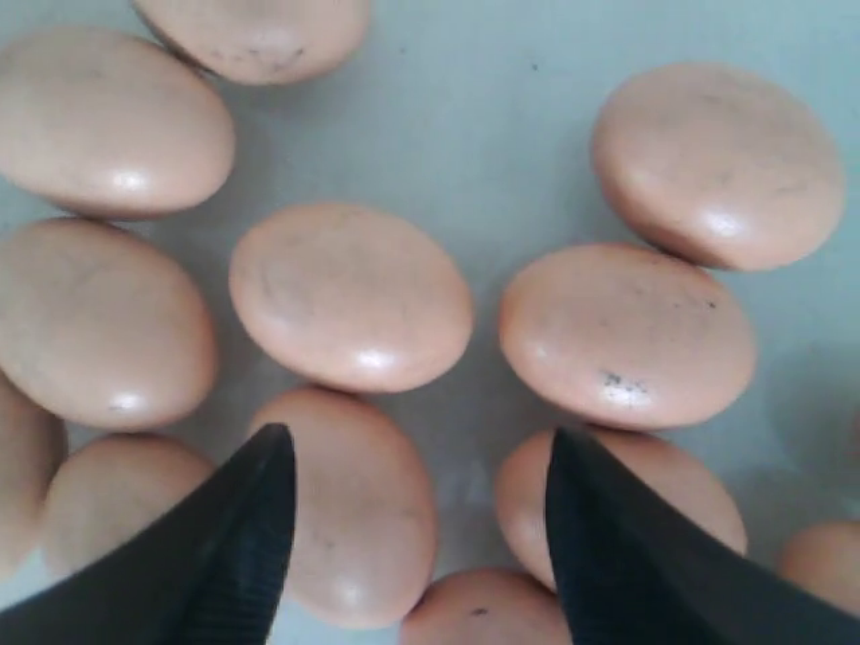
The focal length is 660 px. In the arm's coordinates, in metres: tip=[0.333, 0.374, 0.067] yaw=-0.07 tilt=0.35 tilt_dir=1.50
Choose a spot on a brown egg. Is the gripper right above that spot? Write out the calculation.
Brown egg: at (720, 168)
Where the gripper would land: (421, 409)
Offset right in the picture ≈ 0.060 m
Offset up in the picture ≈ 0.058 m
Picture right, in the arm's axes = (cos(yaw), sin(yaw)) = (cos(-0.07), sin(-0.07)) = (0.998, -0.070)
Picture up, in the arm's axes = (-sin(yaw), cos(yaw)) = (0.070, 0.998)
Move = offset right × picture right + offset up × picture up = 0.060 × (0.998, -0.070) + 0.058 × (0.070, 0.998) = (0.064, 0.054) m
Goal = tip + move = (0.333, 0.374) + (0.064, 0.054) = (0.397, 0.428) m
Distance to move = √(0.064² + 0.054²) = 0.084 m
Lined up (within 0.02 m)? 0.084 ≥ 0.02, so no
